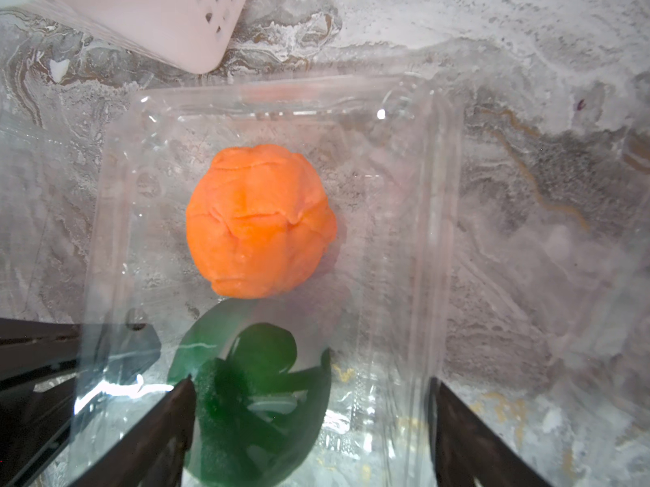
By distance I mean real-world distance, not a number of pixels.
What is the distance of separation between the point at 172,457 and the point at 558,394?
0.161 metres

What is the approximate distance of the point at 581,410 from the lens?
132 mm

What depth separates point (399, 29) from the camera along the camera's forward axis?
155 mm

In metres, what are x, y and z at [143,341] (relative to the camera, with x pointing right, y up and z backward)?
(-0.079, -0.039, -0.113)

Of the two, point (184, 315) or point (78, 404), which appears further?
point (184, 315)

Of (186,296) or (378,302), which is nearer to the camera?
(378,302)

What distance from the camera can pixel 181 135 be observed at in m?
0.176

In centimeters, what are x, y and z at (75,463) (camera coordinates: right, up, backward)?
(-17.2, -14.1, -17.8)

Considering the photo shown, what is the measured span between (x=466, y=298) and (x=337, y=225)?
0.240 feet

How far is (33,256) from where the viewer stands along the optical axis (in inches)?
7.66

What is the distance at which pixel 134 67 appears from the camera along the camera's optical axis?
18.6 centimetres

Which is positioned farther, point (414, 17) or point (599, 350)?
point (414, 17)

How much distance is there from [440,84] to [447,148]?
0.033m

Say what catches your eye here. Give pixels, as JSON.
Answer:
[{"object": "dark green orange", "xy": [252, 380]}]

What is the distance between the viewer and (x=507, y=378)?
0.138m

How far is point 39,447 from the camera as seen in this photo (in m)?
0.099

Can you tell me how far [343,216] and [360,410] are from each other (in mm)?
97

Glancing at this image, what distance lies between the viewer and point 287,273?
4.76 inches
